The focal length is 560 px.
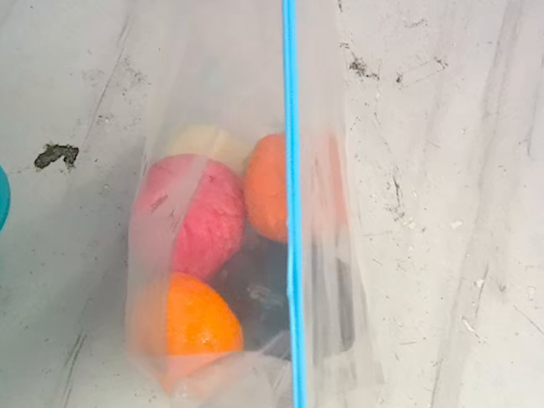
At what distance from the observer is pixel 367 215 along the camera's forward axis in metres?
0.433

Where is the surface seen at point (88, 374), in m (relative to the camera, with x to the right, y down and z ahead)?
(-0.118, 0.105, 0.372)

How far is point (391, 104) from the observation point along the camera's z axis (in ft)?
1.569

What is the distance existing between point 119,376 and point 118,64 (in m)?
0.235

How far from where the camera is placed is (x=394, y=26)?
1.685 ft

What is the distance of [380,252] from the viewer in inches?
16.57

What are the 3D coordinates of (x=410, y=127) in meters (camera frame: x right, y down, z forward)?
(0.117, -0.058, 0.470)

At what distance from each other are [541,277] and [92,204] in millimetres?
340

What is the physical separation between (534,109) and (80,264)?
389mm

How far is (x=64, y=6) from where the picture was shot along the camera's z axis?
496 millimetres

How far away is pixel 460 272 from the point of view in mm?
418

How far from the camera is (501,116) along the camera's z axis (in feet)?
1.577

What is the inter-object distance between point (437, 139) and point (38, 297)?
0.323 meters

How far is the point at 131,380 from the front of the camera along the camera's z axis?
1.221 ft

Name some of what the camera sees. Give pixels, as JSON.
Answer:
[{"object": "light-blue zipper", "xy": [289, 95]}, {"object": "food", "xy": [192, 217]}]
